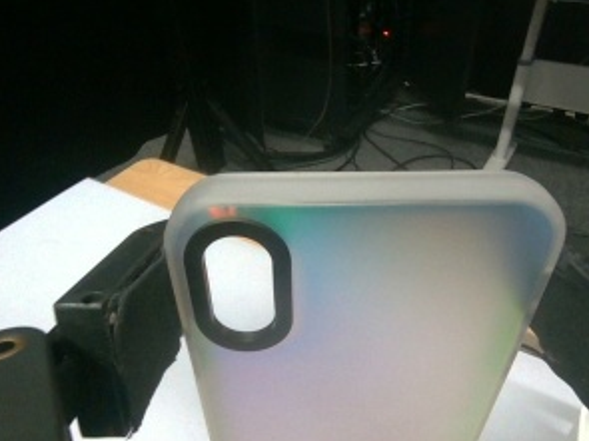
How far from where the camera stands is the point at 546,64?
134.8 cm

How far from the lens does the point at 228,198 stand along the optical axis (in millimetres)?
68

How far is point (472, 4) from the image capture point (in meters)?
1.34

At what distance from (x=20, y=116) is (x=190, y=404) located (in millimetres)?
1039

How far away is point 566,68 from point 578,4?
0.24 meters

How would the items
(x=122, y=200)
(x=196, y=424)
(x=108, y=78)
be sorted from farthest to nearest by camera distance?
(x=108, y=78)
(x=122, y=200)
(x=196, y=424)

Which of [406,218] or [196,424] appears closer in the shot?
[406,218]

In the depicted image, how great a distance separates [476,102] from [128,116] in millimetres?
1512

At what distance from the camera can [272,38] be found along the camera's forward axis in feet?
4.81

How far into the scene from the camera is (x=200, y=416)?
322mm

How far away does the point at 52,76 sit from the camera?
1.14 m

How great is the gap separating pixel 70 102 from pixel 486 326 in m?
1.34

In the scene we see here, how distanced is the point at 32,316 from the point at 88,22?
41.02 inches

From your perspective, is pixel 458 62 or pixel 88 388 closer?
pixel 88 388

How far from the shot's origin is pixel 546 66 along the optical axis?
4.432 feet

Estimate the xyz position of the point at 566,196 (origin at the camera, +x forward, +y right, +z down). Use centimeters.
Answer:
(145.6, 93.9, -8.3)

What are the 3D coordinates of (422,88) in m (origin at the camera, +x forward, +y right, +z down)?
(1.827, 0.547, -0.562)

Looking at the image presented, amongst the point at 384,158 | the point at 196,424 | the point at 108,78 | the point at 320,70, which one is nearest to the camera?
the point at 196,424

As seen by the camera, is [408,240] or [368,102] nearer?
[408,240]

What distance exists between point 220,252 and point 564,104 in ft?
4.62

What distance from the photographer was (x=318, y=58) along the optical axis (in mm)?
1423

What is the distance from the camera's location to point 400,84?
2102 millimetres

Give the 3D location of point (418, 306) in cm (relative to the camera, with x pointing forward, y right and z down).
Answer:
(7.6, 2.2, 1.5)
